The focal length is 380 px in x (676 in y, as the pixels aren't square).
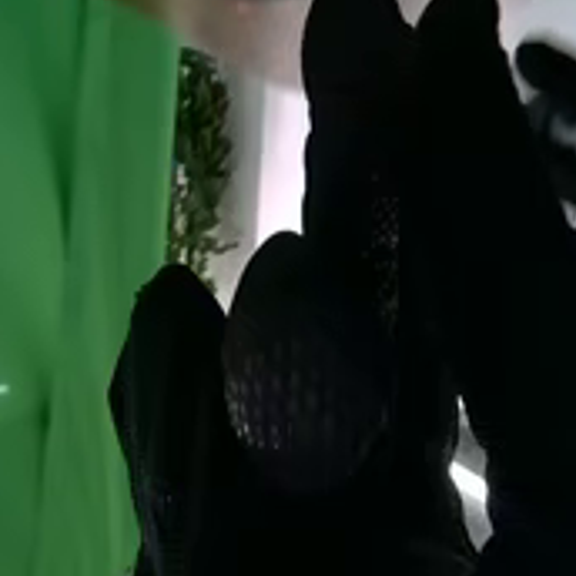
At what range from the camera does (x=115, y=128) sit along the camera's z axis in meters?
1.246

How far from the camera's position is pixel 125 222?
1.291 m

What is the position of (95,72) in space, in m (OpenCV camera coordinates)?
(-0.593, -0.374, 1.184)

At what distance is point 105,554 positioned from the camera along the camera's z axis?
1.237m

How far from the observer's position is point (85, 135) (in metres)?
1.182

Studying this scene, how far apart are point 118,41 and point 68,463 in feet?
2.524

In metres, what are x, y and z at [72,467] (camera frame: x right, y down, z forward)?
(-0.682, 0.319, 1.188)

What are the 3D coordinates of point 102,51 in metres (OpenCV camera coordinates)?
(-0.577, -0.411, 1.193)

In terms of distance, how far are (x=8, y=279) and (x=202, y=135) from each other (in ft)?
5.863

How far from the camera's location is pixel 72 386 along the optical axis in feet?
3.909

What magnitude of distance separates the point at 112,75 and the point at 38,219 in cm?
33.6

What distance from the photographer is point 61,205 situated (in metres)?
1.152

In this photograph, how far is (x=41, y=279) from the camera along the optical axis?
1.129 metres

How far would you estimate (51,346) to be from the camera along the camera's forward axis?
1.165 meters

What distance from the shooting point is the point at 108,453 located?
125.5cm

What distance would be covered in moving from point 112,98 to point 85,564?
2.773 feet

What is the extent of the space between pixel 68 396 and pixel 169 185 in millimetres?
524

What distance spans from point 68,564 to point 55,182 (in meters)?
0.663
